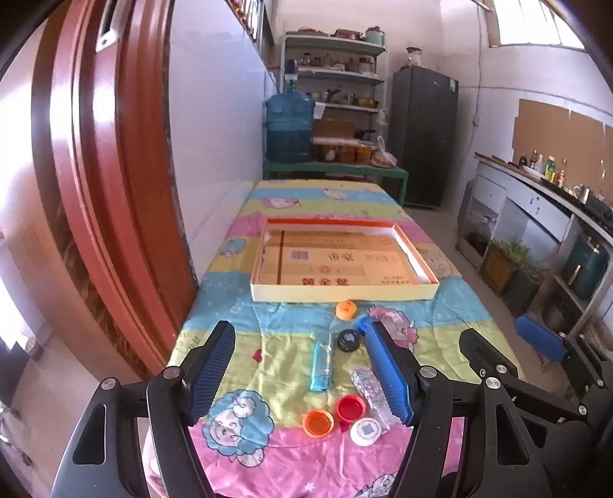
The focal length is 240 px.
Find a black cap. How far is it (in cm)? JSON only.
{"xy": [348, 340], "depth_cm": 28.2}
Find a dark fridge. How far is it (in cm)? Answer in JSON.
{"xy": [425, 134], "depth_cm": 179.9}
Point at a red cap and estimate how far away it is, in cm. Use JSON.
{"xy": [351, 408], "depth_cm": 21.0}
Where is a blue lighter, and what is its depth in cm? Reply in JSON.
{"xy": [320, 362], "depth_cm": 25.6}
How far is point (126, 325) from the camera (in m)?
0.291
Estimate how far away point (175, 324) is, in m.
0.297
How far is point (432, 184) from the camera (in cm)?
210.8
